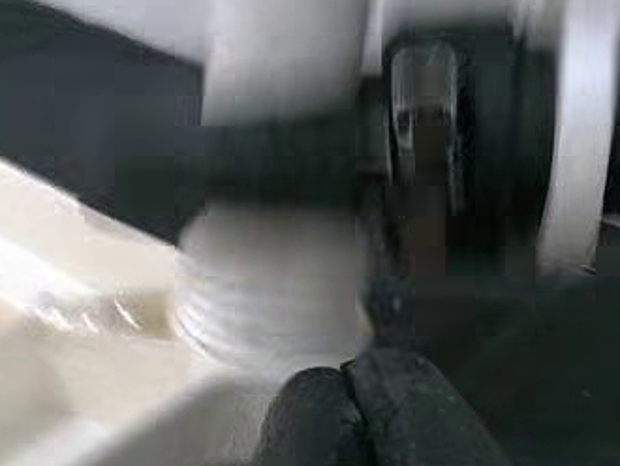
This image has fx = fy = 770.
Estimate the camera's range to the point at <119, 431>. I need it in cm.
19.6 centimetres
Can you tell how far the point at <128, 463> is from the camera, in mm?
197 millimetres
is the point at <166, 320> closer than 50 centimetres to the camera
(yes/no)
Yes
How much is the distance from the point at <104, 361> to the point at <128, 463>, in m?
0.035 metres
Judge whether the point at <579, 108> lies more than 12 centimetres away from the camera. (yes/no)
Yes
